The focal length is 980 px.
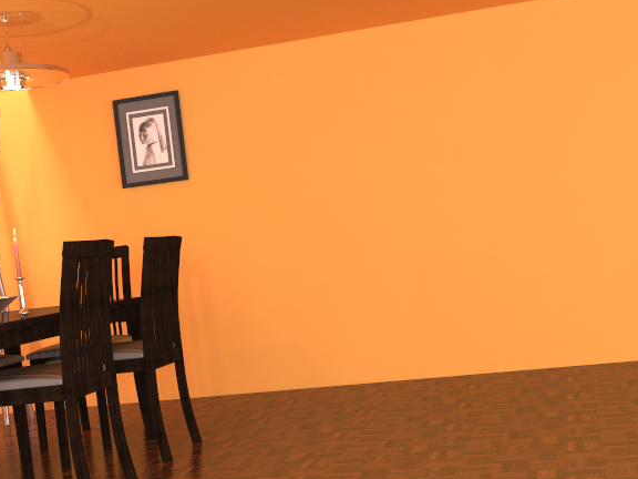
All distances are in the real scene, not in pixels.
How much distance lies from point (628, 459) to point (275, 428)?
1554mm

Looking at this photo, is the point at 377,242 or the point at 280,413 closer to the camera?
the point at 280,413

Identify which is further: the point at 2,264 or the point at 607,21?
the point at 2,264

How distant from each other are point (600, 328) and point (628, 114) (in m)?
0.99

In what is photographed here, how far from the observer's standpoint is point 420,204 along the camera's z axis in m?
4.72

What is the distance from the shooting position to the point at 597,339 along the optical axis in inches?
178

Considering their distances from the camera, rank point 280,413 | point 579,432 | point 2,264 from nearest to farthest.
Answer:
point 579,432, point 280,413, point 2,264

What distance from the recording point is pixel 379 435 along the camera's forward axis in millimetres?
3506

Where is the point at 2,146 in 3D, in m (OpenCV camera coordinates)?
(-1.68, -0.49, 5.27)

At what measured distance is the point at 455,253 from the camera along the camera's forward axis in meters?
4.68

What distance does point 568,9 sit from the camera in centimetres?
453

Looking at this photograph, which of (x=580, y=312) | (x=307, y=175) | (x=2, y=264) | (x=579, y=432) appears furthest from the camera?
(x=2, y=264)

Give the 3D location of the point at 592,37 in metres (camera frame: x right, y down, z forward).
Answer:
(1.26, -0.93, 4.51)

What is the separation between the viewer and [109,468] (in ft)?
11.5

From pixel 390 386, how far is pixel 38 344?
193 centimetres

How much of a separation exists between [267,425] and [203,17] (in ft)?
5.66

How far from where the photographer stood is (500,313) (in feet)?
15.2

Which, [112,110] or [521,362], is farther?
[112,110]

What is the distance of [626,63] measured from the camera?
4.47 m

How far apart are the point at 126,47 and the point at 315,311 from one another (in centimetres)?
155

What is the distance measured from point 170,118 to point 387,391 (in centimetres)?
178

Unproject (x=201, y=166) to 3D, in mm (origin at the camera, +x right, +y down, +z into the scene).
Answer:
(-597, -367, 4990)

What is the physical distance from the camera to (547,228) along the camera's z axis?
458cm
